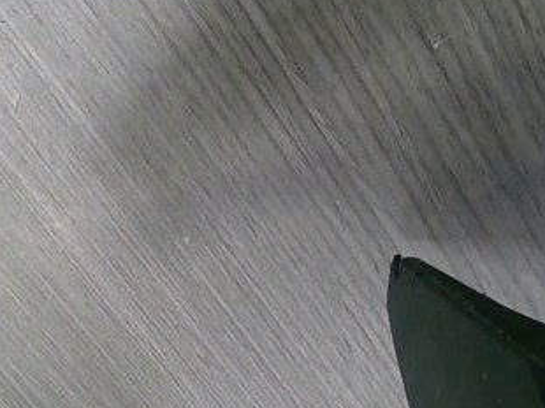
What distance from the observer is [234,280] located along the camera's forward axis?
186 mm

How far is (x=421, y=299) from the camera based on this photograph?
13.0 centimetres

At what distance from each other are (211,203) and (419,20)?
67 mm

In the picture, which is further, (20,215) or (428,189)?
(20,215)

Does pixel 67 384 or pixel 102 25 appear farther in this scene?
pixel 67 384

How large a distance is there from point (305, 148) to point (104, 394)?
122 mm

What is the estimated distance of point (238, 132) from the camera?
0.526 feet

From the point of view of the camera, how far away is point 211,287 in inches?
7.46

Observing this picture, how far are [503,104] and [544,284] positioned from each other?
0.046 m

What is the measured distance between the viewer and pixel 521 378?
91mm

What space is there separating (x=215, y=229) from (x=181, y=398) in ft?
0.233

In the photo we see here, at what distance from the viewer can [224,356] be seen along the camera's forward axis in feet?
0.669

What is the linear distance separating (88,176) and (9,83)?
0.031 metres

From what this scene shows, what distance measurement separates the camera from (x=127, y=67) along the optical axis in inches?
6.19

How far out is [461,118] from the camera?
14.6 cm

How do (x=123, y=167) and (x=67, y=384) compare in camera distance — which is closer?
(x=123, y=167)

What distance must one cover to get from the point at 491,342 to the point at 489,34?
6.3 centimetres

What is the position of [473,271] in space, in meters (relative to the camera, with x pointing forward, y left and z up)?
(0.167, -0.046, -0.016)

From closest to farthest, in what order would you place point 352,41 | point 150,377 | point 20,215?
point 352,41 < point 20,215 < point 150,377

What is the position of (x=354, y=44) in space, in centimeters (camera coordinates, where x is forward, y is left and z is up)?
(14.2, -1.6, 3.3)

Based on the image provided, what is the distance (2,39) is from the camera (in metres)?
0.160

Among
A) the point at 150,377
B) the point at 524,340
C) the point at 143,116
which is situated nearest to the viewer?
the point at 524,340

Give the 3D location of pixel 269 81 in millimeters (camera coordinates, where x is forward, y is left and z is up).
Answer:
(151, 1, 27)
